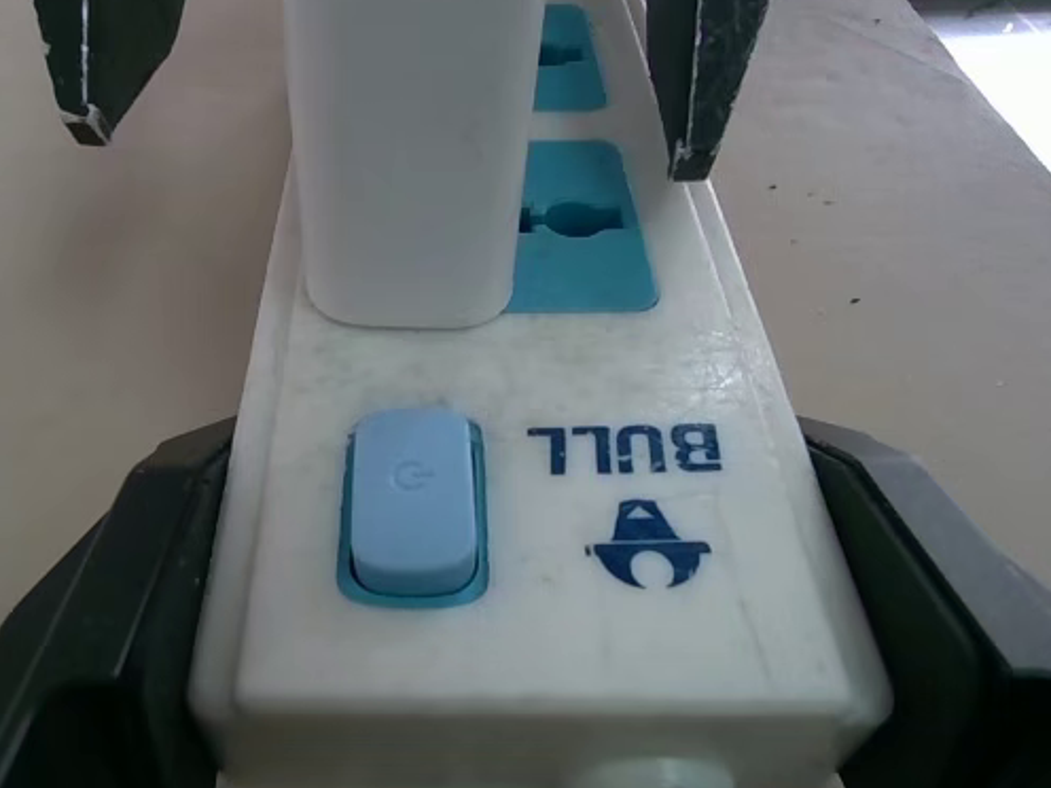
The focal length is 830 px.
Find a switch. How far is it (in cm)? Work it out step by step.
Position in the image: (412, 511)
Endpoints: (348, 502), (477, 502)
Size in pixels = 477 - 348 = 129 px
Actual size ~ 1.1 cm
Distance = focal length * actual size / size in pixels = 830 * 1.1 / 129 = 7.1 cm
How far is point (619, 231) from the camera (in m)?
0.101
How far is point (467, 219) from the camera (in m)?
0.085
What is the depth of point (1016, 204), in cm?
15.9
